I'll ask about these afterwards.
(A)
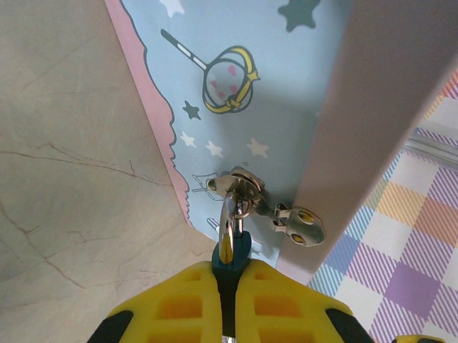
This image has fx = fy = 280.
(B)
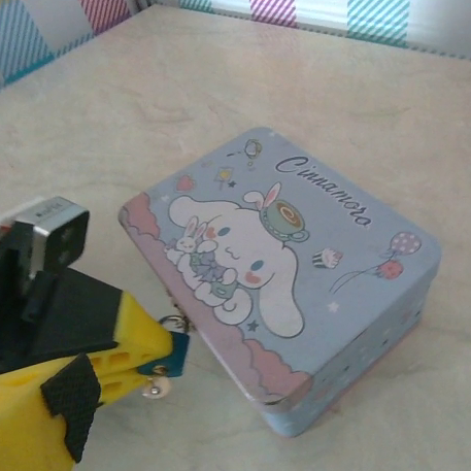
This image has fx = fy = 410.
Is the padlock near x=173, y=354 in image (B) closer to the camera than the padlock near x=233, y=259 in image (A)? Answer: nope
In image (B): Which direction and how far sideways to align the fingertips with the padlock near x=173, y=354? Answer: left by 65 millimetres
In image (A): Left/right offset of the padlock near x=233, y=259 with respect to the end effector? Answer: right by 2 millimetres
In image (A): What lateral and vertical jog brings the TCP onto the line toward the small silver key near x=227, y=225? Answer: left by 0 millimetres, up by 21 millimetres
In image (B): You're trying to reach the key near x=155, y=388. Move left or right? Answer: left
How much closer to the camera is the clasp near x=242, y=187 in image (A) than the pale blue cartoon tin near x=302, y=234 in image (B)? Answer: 152 millimetres
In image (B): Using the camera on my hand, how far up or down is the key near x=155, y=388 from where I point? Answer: down by 109 millimetres
